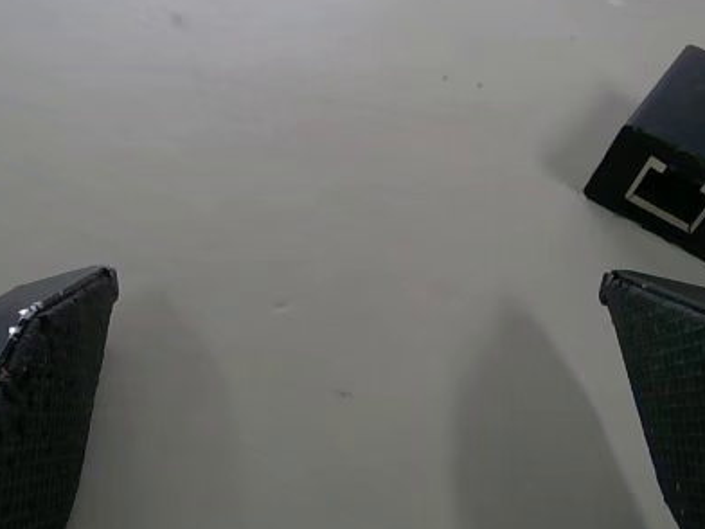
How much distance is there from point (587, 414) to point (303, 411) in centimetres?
4.3

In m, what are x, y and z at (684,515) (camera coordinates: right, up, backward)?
(0.037, -0.028, -0.083)

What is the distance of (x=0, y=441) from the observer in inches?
2.49

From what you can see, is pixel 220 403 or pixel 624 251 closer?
pixel 220 403

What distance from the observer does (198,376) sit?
0.337ft

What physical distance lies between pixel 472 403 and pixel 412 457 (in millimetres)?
13

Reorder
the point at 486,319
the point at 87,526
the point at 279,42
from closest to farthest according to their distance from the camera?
the point at 87,526, the point at 486,319, the point at 279,42

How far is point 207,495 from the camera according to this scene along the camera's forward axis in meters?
0.092

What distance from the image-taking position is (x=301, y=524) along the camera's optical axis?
0.093 metres

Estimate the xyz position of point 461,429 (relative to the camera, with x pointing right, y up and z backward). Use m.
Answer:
(0.016, -0.024, -0.105)

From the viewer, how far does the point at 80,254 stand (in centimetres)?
11.3

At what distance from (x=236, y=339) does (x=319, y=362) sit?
13mm

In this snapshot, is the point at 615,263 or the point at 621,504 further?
the point at 615,263

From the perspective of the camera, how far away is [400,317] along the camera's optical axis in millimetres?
116

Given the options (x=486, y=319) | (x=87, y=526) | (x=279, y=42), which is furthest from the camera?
(x=279, y=42)

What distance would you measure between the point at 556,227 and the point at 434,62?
0.168ft

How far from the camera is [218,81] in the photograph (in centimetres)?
14.6

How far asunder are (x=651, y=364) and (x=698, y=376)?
11 millimetres

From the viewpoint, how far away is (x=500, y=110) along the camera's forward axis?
0.516 feet

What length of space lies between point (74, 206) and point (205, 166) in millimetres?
25

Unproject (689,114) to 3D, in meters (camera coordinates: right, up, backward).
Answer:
(0.062, 0.028, -0.135)

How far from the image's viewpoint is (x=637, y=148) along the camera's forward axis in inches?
5.18

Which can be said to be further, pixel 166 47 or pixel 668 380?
pixel 166 47
